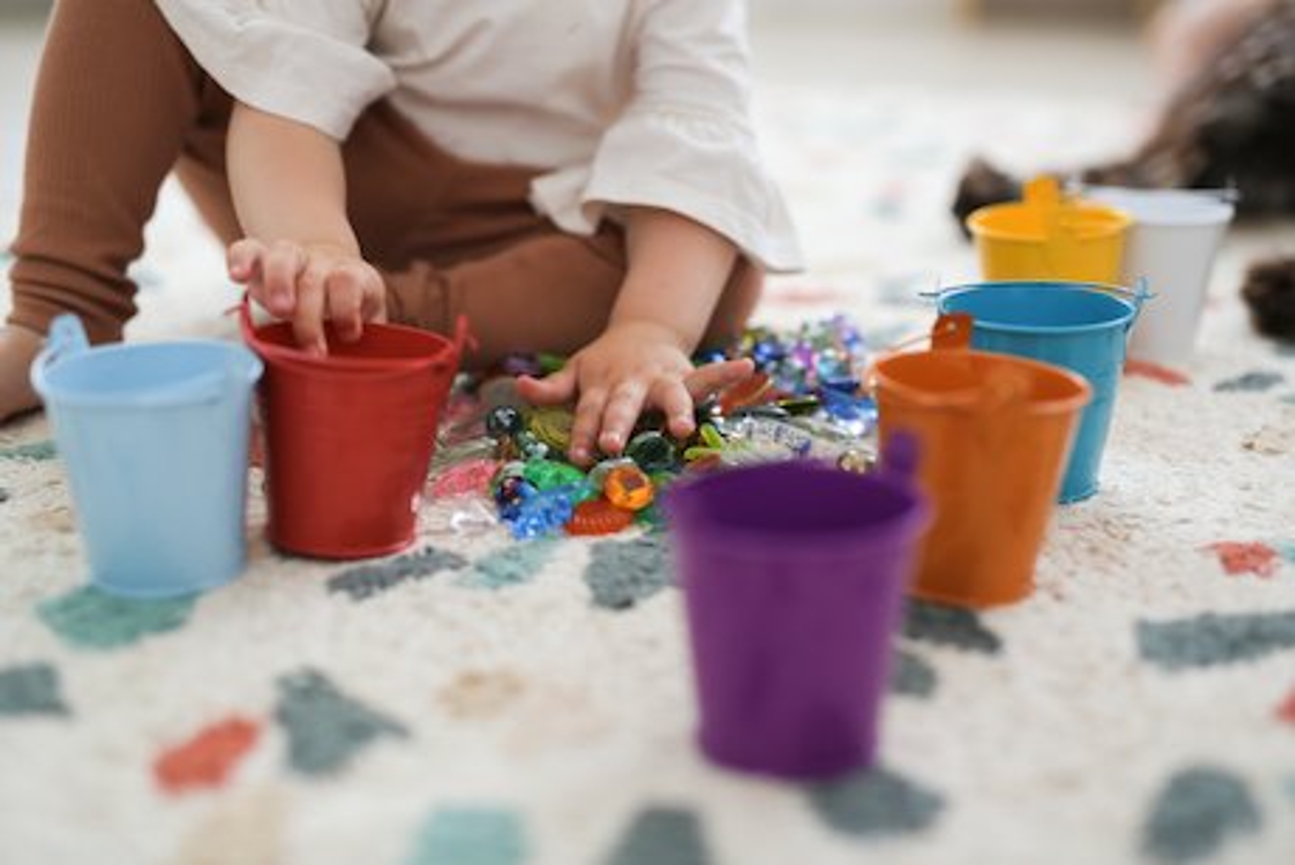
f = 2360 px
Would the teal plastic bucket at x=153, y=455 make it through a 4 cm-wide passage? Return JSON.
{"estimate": false}
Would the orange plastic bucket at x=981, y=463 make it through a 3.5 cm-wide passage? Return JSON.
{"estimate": false}
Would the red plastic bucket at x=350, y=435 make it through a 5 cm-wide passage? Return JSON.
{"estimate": false}
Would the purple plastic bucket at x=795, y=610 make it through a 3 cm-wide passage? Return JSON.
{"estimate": false}
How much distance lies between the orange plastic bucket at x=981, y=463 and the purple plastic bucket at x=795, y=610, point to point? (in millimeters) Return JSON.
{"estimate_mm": 113}
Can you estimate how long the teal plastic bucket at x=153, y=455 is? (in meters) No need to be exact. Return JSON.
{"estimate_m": 0.09}
